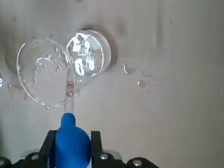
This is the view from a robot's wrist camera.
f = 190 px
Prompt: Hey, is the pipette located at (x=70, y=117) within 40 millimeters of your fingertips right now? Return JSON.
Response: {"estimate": true}

